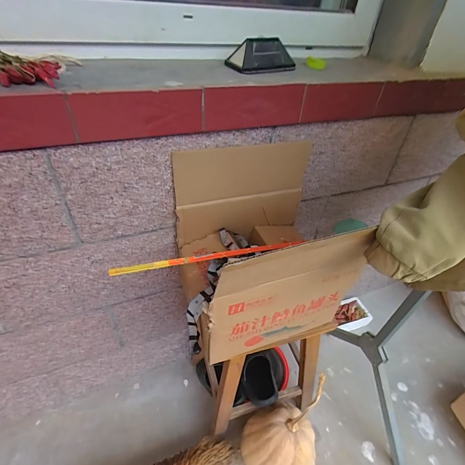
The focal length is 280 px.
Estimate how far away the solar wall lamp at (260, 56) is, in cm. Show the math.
Edge pixels: (224, 64), (293, 60)
Actual span ≈ 13.3 cm
Apparent span = √((293 - 224)² + (64 - 60)²) = 69 px
Depth = focal length × actual span / apparent span = 280 × 13.3 / 69 = 54.0 cm
